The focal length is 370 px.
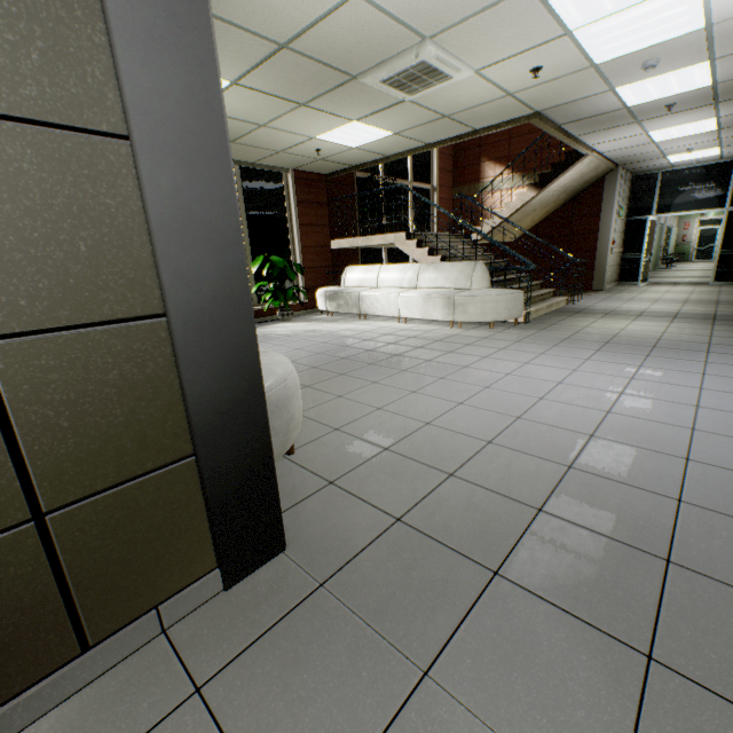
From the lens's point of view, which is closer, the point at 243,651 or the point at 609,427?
the point at 243,651

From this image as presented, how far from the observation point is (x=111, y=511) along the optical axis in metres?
1.15

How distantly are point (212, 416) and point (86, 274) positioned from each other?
0.57 metres

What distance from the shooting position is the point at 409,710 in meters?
1.05

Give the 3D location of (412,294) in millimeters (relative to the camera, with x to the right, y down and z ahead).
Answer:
(858, -1324, 6781)

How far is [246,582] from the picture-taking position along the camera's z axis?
4.94ft

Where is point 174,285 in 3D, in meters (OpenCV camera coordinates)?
(-0.60, -0.25, 1.16)

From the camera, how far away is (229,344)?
1.32 meters

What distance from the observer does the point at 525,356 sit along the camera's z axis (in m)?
4.47

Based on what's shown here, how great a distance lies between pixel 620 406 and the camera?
2959 mm

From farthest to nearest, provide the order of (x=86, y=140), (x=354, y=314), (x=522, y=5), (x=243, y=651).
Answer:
1. (x=354, y=314)
2. (x=522, y=5)
3. (x=243, y=651)
4. (x=86, y=140)

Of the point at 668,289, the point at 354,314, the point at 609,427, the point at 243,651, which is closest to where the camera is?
the point at 243,651

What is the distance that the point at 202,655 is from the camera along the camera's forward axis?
1230 millimetres

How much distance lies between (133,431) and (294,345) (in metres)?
4.68

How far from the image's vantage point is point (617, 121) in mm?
6352

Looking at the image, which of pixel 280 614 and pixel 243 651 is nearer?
pixel 243 651

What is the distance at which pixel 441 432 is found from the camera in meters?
2.69

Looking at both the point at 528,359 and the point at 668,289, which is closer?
the point at 528,359

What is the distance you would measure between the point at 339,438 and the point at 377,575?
1.25m

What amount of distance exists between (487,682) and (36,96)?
2.00 metres

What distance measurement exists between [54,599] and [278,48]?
4.64m

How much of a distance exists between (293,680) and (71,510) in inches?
33.5

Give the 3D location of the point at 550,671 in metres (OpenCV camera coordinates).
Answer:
(0.57, 0.94, 1.13)
